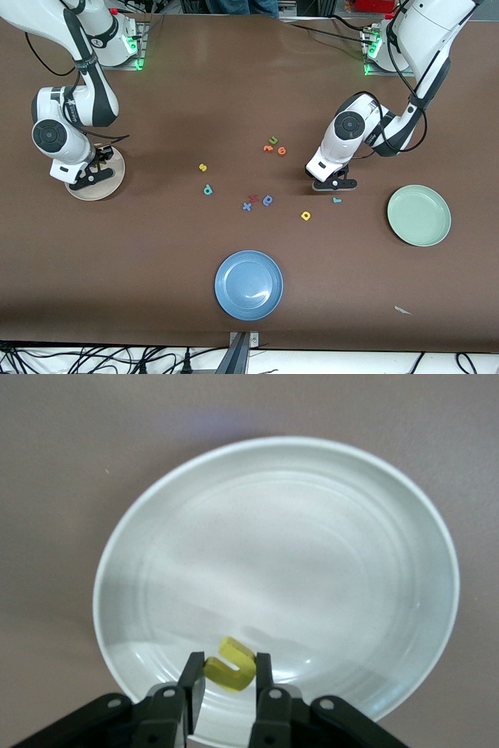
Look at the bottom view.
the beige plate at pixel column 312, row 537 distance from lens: 16.8 cm
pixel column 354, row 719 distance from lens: 10.1 cm
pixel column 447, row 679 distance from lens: 21.8 cm
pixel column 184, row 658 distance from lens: 19.3 cm
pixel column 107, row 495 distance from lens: 15.8 cm
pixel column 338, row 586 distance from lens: 18.0 cm
